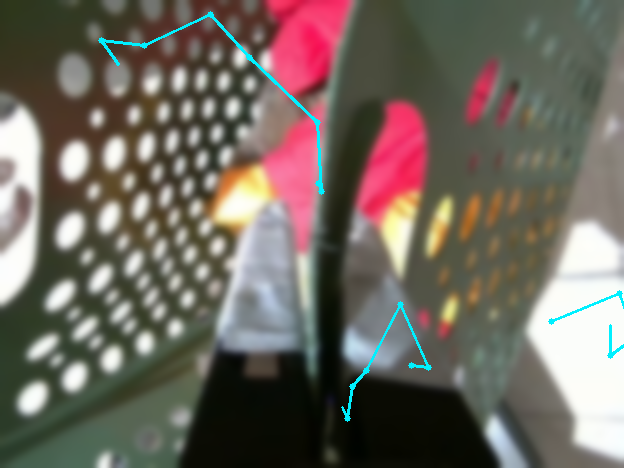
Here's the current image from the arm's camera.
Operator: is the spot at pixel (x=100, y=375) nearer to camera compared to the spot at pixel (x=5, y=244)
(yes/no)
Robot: no
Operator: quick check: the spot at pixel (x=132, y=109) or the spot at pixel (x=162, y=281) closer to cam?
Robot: the spot at pixel (x=132, y=109)
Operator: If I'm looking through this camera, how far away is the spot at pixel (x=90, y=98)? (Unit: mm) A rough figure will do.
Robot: 202 mm
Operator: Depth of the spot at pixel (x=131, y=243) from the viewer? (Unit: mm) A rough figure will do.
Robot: 244 mm
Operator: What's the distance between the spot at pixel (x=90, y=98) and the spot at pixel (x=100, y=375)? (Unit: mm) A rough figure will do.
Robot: 139 mm
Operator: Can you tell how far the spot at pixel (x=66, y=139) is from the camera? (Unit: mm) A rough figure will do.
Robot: 199 mm
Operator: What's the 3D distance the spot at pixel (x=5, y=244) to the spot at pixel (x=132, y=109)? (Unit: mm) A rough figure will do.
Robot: 79 mm
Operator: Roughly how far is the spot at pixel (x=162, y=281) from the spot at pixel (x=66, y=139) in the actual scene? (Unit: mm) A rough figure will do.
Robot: 99 mm
